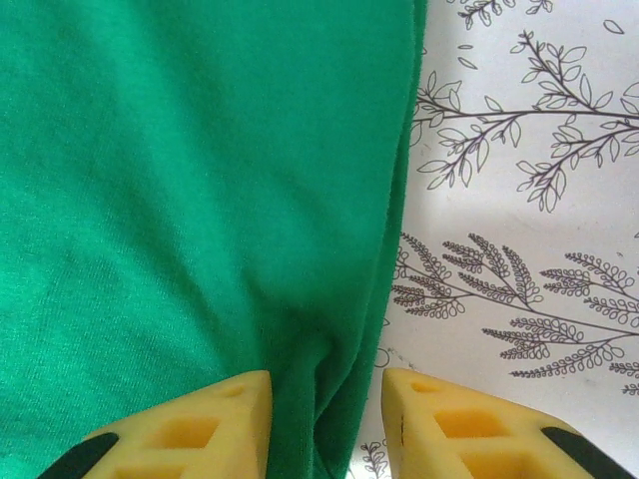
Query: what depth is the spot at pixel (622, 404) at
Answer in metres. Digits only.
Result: 0.102
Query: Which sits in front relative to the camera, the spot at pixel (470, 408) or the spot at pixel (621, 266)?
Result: spot at pixel (470, 408)
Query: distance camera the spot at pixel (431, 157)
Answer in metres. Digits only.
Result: 0.107
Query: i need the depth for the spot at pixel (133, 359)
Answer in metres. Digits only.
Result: 0.109
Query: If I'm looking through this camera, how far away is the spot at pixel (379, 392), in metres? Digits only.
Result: 0.110
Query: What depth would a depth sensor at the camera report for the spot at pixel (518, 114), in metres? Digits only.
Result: 0.104
